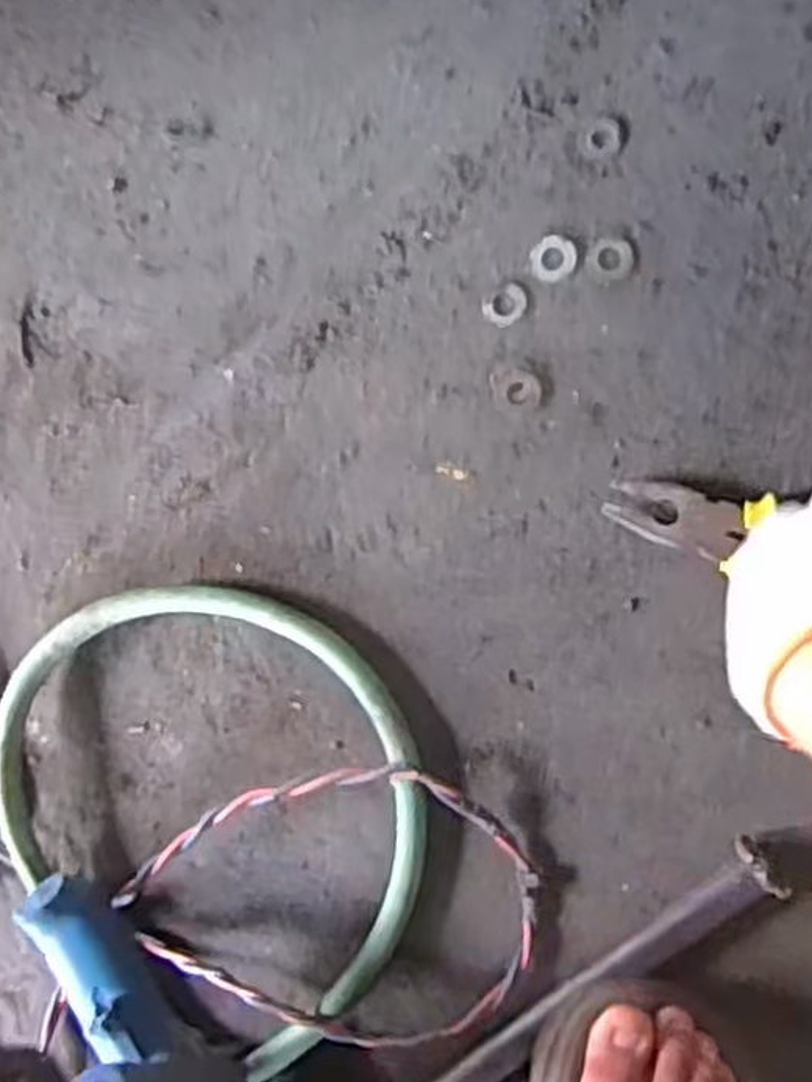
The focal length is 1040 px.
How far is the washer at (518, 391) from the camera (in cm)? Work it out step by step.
Edges: (492, 387), (546, 387)
True size: about 2.9 cm
Size in the image = 546 - 492 = 54 px
Distance = focal length * true size / size in the image = 1040 * 2.9 / 54 = 55.9 cm
